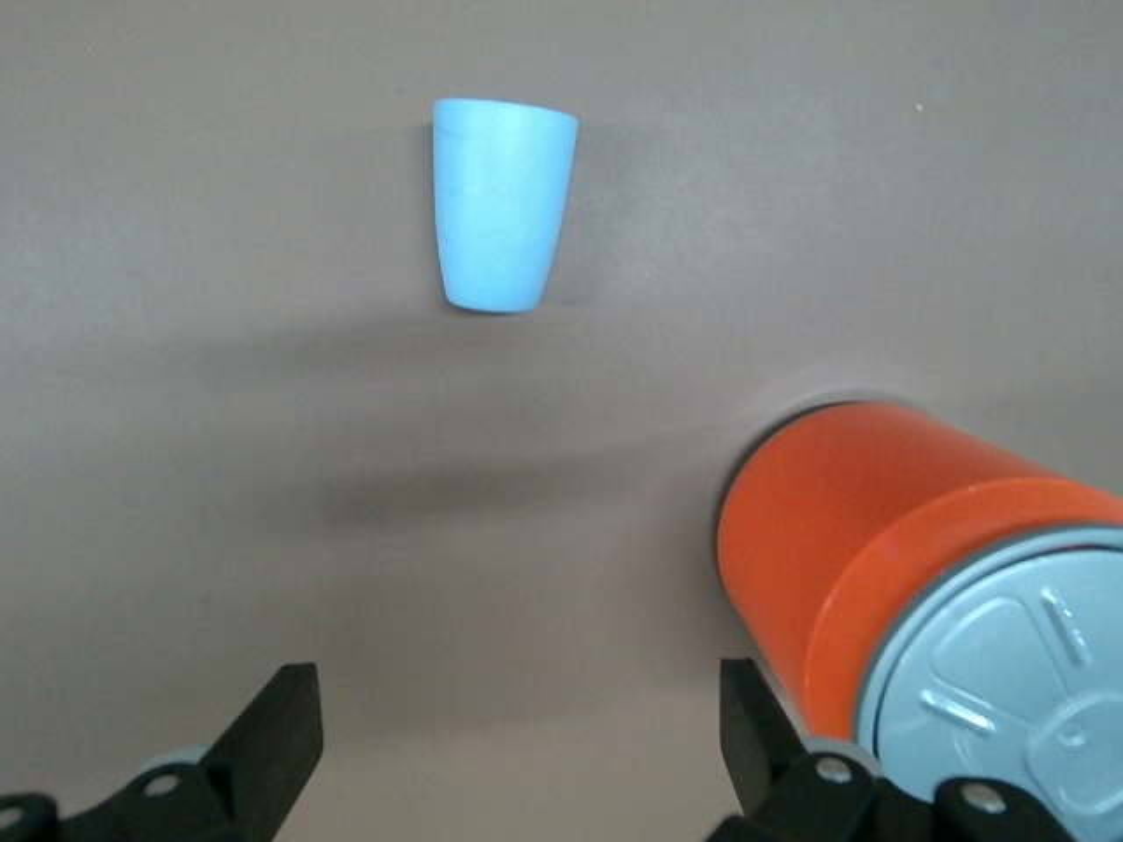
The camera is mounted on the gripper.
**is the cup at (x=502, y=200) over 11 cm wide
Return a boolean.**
false

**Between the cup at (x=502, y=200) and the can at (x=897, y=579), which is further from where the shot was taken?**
The cup is further away.

